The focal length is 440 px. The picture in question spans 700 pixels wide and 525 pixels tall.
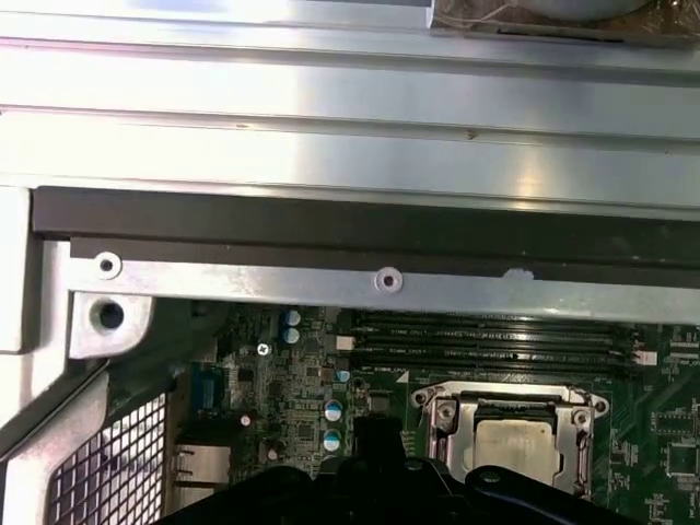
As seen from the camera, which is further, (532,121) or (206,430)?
(532,121)

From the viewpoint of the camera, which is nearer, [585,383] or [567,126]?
[585,383]

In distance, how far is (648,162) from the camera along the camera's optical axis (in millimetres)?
255

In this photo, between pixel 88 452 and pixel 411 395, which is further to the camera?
pixel 411 395

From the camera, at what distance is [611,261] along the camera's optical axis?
7.6 centimetres

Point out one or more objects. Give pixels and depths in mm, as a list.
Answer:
- cpu [513, 443]: 216 mm

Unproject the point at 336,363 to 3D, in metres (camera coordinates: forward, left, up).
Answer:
(0.206, 0.005, -0.046)

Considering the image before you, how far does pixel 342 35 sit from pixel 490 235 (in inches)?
8.79

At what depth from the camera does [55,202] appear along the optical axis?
0.250ft

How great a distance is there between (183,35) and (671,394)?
33.5 centimetres

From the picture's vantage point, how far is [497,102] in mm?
254

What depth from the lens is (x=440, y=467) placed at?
0.378ft

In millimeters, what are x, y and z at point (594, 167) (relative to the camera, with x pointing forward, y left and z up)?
(255, -147, 59)

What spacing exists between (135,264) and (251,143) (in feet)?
0.625

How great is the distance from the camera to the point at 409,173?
0.254 metres

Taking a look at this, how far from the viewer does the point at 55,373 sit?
0.079 metres

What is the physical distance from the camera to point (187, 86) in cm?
25.2

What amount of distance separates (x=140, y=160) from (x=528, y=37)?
239mm
